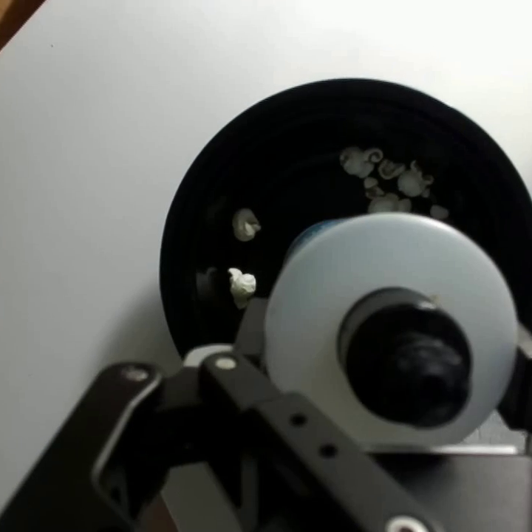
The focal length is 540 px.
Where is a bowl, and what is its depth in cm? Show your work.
Location: (273, 140)
Edge pixels: (166, 222), (529, 197)
Size in pixels = √((529 − 166)² + (222 − 197)²) = 364 px
Actual size ≈ 17.1 cm
Distance = focal length × actual size / size in pixels = 540 × 17.1 / 364 = 25.4 cm
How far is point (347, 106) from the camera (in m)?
0.261
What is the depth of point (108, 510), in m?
0.082
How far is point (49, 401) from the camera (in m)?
0.343
